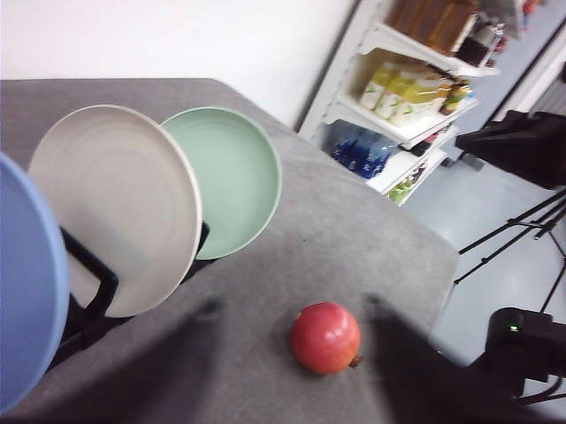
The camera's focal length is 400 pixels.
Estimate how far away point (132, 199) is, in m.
0.410
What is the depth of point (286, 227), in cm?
69.9
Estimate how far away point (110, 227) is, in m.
0.421
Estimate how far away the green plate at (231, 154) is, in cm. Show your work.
Actual span ≈ 19.5 cm
Edge pixels: (211, 108), (247, 244)
Span in the image = √((247 − 211)² + (244 − 108)²) = 141 px
Depth = focal length × actual span ÷ span in the image = 400 × 19.5 ÷ 141 = 55.3 cm
